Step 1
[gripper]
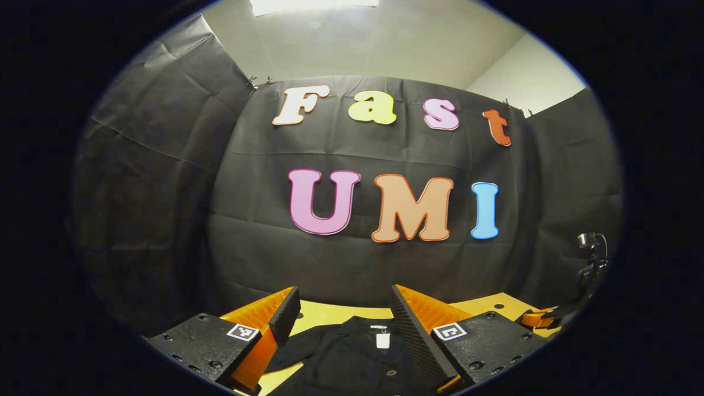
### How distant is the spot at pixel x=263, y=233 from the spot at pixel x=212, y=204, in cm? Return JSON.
{"result_cm": 34}

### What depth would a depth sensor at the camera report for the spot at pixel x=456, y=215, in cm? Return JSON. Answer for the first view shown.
{"result_cm": 66}

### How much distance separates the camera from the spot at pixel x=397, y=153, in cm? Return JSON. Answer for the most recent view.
{"result_cm": 73}

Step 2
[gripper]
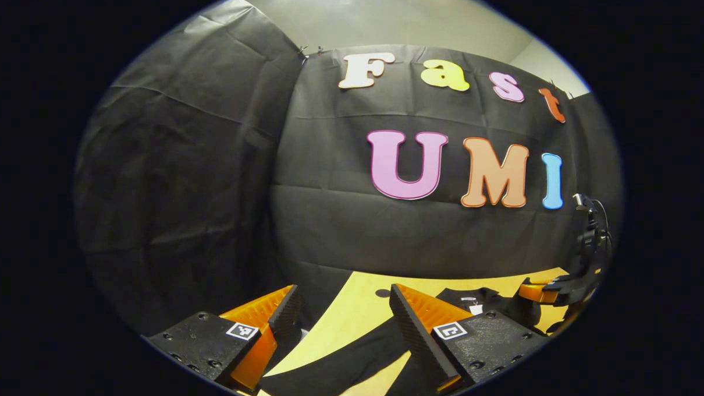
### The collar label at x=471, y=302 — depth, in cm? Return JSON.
{"result_cm": 36}

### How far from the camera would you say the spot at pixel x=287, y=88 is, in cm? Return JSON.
{"result_cm": 72}

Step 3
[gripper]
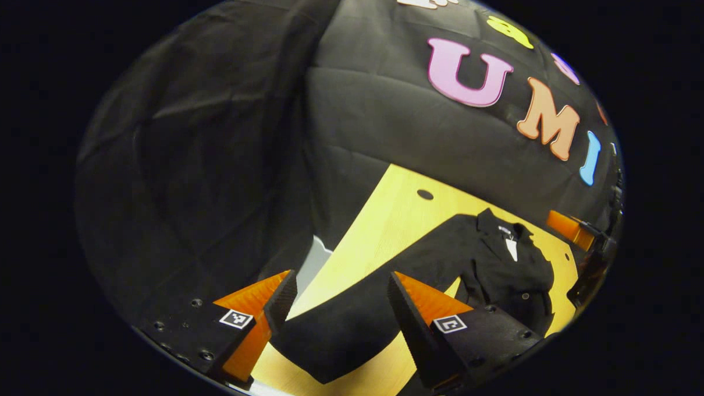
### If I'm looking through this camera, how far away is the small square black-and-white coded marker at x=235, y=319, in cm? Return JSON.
{"result_cm": 5}

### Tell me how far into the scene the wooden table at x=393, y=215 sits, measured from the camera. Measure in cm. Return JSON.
{"result_cm": 38}

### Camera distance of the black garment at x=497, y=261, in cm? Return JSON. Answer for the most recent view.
{"result_cm": 24}

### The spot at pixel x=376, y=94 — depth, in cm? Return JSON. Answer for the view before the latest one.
{"result_cm": 70}

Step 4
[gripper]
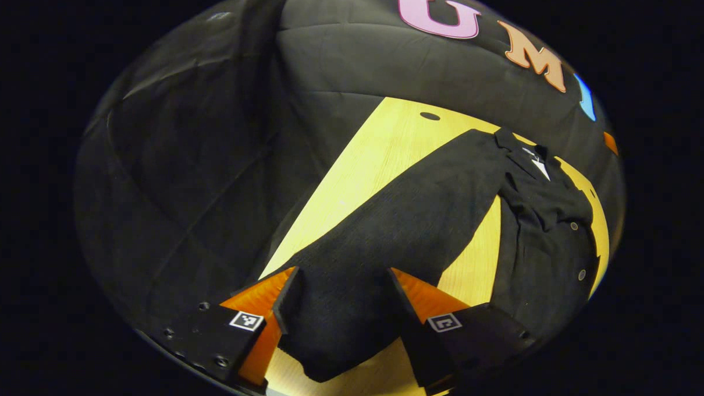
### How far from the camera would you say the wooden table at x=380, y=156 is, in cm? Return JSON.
{"result_cm": 25}

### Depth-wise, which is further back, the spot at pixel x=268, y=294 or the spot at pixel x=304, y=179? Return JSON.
{"result": "spot at pixel x=304, y=179"}

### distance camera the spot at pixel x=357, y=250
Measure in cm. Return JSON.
{"result_cm": 15}

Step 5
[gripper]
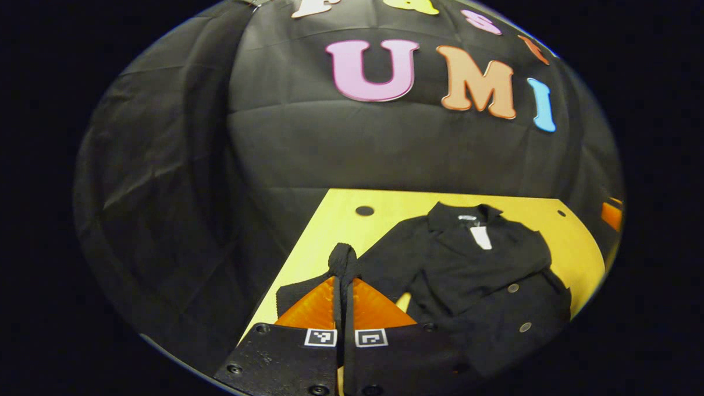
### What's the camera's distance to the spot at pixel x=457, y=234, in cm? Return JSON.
{"result_cm": 34}

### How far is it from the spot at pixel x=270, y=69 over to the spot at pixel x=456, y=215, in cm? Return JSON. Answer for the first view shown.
{"result_cm": 275}

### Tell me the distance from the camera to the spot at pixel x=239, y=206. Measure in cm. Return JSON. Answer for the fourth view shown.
{"result_cm": 42}

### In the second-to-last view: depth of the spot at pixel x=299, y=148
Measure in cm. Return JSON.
{"result_cm": 70}

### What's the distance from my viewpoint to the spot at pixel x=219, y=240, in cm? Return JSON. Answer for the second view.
{"result_cm": 43}

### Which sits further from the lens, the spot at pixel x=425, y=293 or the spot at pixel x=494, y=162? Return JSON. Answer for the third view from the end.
{"result": "spot at pixel x=494, y=162"}

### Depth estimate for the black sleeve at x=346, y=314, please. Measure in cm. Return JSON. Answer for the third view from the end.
{"result_cm": 19}

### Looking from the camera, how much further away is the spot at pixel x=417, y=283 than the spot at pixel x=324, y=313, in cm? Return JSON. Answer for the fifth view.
{"result_cm": 18}

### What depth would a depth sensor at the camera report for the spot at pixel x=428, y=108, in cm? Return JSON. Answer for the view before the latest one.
{"result_cm": 44}

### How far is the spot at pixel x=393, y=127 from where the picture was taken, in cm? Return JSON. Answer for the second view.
{"result_cm": 68}

